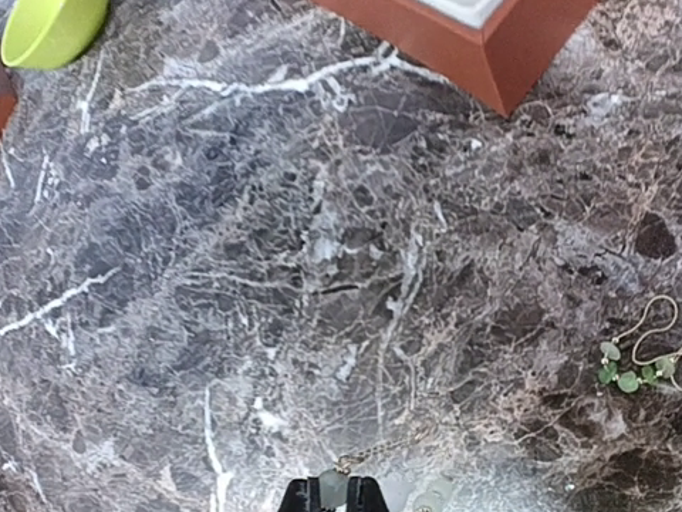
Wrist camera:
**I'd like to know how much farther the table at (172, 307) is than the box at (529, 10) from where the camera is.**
10.9 centimeters.

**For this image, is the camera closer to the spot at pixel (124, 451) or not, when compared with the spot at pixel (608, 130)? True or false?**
False.

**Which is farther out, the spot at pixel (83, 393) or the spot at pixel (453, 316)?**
The spot at pixel (83, 393).

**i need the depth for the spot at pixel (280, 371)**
21.1 centimeters.

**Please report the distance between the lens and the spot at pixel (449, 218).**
18.7 centimeters.

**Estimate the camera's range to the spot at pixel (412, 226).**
19.4 centimeters.

